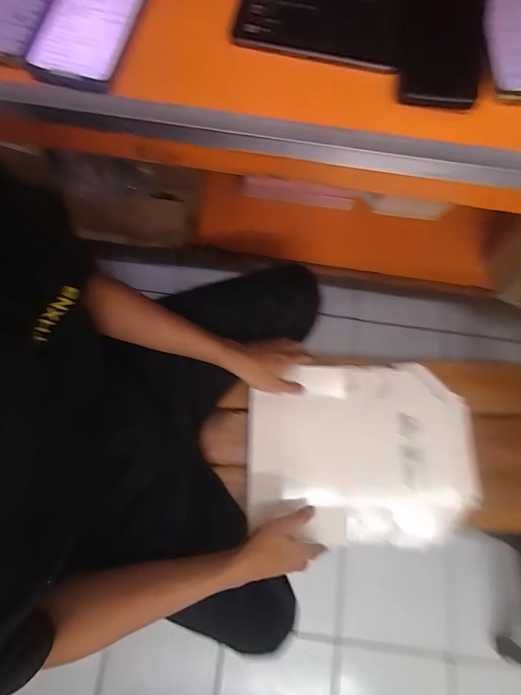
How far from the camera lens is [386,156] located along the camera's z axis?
1.042 feet

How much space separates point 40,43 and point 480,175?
41.9cm

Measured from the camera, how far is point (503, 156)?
0.323 meters

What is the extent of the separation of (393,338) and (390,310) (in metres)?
0.094

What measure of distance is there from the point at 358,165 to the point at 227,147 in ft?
0.406

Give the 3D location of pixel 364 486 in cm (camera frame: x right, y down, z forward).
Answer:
(17.3, 23.3, 60.3)

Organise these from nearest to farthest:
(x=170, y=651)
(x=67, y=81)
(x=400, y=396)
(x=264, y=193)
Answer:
(x=67, y=81) → (x=400, y=396) → (x=264, y=193) → (x=170, y=651)

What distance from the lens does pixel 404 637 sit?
937 mm

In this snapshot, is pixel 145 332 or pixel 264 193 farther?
pixel 264 193

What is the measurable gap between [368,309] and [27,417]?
105.3 cm

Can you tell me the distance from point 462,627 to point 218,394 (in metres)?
0.930

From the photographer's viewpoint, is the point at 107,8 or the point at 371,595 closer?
the point at 107,8

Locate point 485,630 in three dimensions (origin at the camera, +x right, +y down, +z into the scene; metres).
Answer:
(0.578, 0.727, 0.941)

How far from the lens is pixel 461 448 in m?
0.624

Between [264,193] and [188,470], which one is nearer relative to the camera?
[188,470]

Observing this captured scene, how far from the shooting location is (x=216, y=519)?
54.3 centimetres

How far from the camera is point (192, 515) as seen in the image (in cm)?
53.5

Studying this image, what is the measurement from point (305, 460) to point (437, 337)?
2.609 ft

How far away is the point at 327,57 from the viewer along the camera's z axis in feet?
1.107

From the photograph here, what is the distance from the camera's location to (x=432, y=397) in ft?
2.088

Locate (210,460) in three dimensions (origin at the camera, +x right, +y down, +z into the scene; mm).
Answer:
(-88, 198, 618)

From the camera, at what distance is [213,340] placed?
0.516 m

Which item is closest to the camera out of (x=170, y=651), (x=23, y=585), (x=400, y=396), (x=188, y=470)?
(x=23, y=585)
